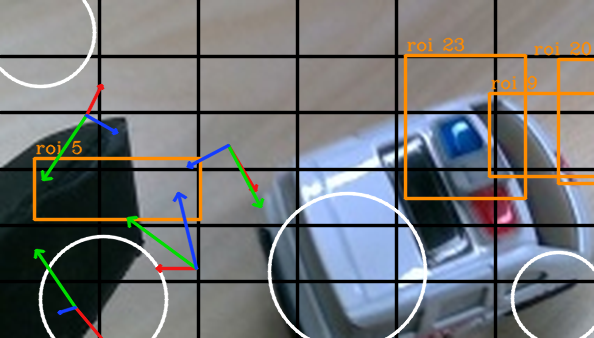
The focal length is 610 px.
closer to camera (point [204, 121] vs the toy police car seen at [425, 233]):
the toy police car seen at [425, 233]
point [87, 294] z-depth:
8.1 cm
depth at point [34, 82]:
15.3 cm
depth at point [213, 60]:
15.3 cm
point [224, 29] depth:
15.5 cm
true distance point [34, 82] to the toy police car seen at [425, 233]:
10.6 cm
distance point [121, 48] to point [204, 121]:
3.0 cm
